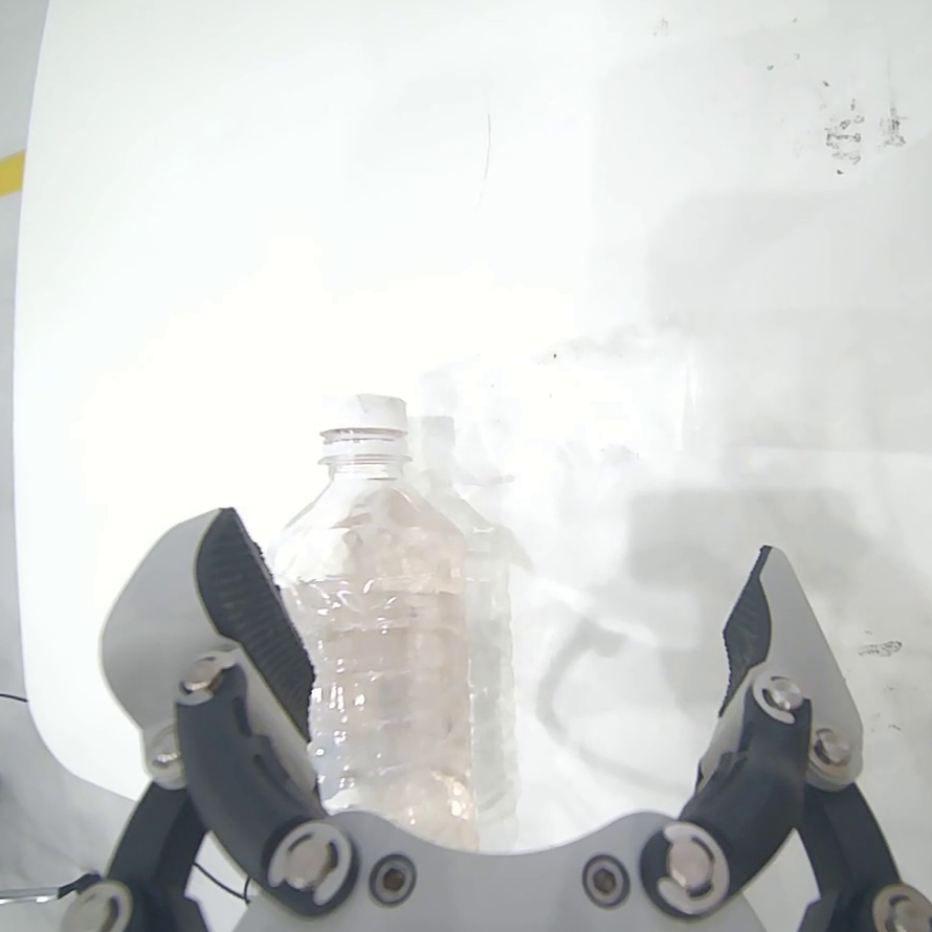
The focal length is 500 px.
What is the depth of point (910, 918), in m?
0.06
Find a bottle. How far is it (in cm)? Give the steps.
Location: (487, 608)
Endpoints: (447, 417), (516, 807)
Span in pixels = √((516 - 447)² + (807 - 417)²) = 396 px
True span ≈ 16.3 cm
Distance from the camera = focal length · true span / span in pixels = 500 · 16.3 / 396 = 20.6 cm
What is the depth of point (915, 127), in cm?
14.4
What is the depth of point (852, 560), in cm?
16.3
